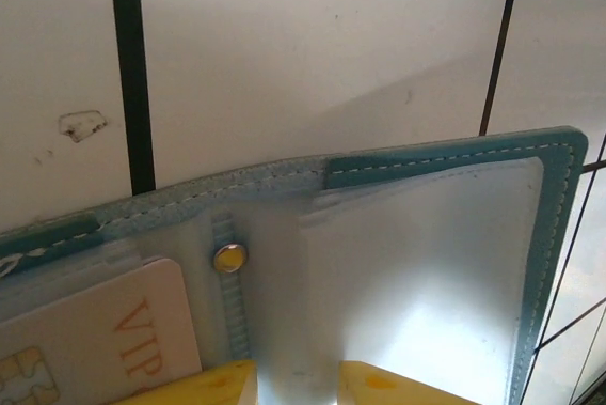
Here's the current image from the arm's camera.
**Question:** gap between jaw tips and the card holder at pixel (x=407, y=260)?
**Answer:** 3.6 cm.

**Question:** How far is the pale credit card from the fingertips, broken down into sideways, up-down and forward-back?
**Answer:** 3.0 cm left, 2.5 cm up, 1.5 cm back.

